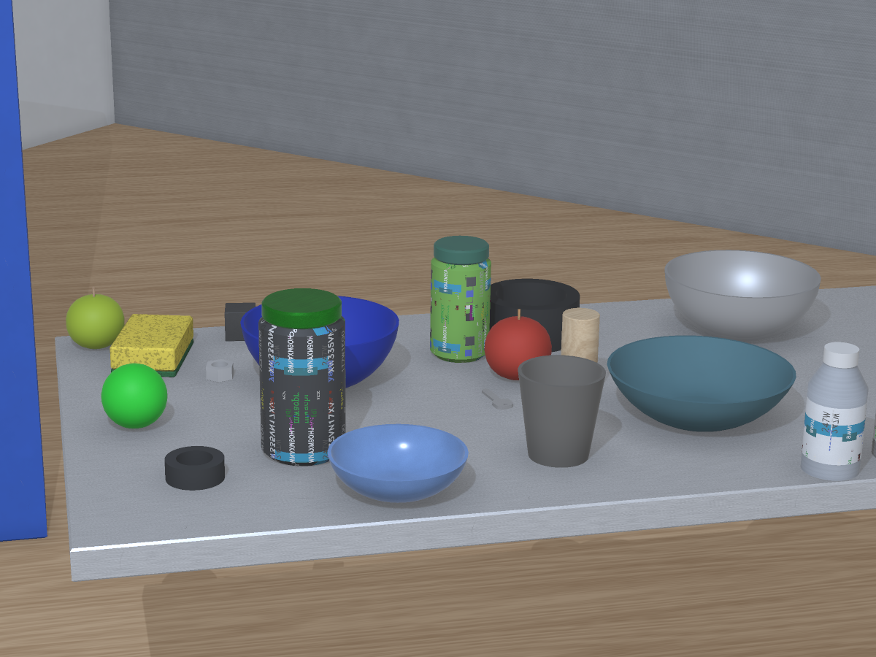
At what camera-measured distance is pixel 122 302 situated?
13.197 feet

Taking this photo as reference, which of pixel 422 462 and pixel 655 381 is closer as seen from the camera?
pixel 422 462

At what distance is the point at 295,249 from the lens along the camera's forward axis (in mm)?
4416

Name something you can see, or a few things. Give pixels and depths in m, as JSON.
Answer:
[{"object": "jar", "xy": [301, 375], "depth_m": 1.547}, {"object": "key", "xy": [497, 400], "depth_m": 1.725}]

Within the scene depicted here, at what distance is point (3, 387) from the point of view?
9.238 ft

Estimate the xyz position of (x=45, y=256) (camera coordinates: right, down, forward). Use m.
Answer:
(-0.954, -0.175, 4.331)

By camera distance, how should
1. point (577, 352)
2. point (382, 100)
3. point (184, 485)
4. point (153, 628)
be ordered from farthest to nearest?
point (382, 100)
point (153, 628)
point (577, 352)
point (184, 485)

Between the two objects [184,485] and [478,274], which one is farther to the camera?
[478,274]

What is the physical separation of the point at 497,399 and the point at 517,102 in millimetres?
3194

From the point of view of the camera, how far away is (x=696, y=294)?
1.858m

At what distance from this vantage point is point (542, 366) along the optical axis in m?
1.617

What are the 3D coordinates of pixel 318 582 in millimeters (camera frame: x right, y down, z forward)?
(-187, 399, 2791)

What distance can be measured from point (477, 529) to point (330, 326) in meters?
0.218

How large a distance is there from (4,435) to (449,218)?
203.2 cm

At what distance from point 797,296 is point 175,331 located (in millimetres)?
643

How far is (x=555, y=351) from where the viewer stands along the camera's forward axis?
1.862 meters

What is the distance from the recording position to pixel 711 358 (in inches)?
69.47

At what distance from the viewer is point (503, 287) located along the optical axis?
1.912 metres
